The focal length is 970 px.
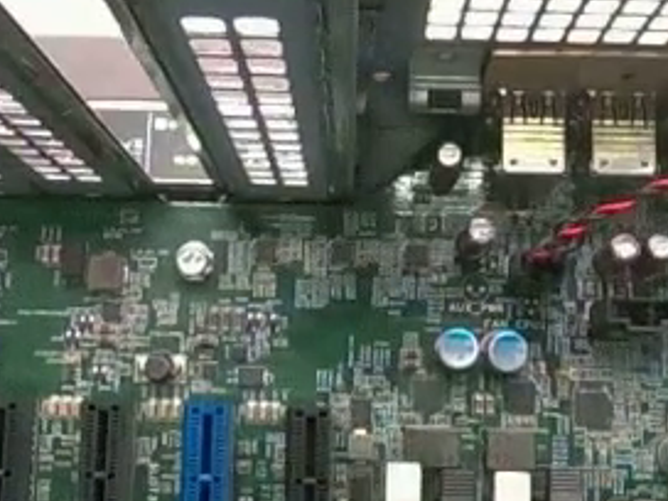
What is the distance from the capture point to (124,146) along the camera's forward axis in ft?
0.558

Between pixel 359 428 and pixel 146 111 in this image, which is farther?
pixel 359 428

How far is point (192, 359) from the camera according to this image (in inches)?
7.89

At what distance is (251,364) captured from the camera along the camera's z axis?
0.656ft

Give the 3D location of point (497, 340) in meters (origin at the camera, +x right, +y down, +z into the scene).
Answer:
(0.033, 0.018, 0.192)

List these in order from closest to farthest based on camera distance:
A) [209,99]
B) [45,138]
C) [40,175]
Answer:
[209,99], [45,138], [40,175]

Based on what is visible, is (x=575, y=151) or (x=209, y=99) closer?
(x=209, y=99)

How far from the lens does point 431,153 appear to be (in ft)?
0.661

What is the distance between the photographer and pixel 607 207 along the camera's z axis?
0.653ft

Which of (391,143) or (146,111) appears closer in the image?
(146,111)

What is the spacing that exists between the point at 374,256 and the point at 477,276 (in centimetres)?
2.2

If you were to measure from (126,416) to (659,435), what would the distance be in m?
0.109

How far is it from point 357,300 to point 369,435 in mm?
28

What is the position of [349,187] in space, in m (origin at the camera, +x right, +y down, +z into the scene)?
(0.003, -0.013, 0.197)

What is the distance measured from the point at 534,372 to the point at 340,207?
0.174ft

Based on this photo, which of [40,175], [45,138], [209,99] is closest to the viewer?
[209,99]

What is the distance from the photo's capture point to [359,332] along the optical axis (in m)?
0.200

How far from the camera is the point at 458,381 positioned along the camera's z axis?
19.8 cm

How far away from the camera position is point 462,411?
0.196 meters

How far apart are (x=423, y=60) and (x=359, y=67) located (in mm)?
12

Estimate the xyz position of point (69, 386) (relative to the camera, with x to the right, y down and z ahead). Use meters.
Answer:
(-0.054, 0.028, 0.200)

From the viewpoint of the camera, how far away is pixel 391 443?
0.196 m

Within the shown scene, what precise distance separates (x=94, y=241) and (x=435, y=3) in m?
0.091
